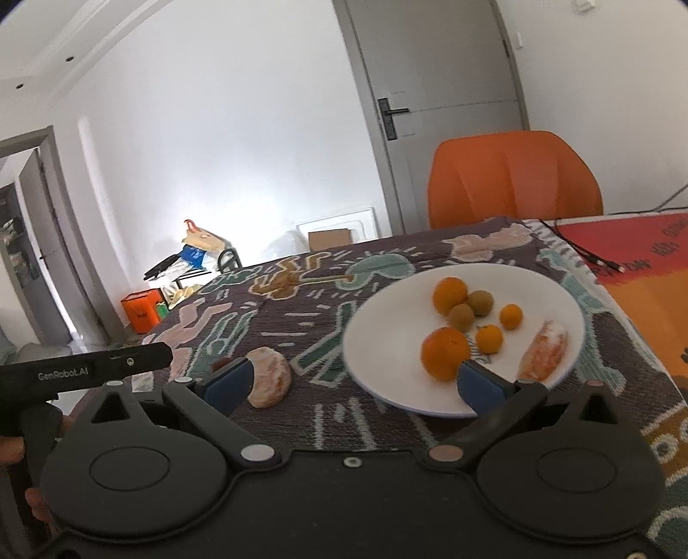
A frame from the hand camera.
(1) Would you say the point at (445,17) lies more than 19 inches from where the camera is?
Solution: yes
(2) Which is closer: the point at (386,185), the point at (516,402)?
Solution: the point at (516,402)
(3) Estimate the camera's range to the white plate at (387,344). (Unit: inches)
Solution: 11.3 inches
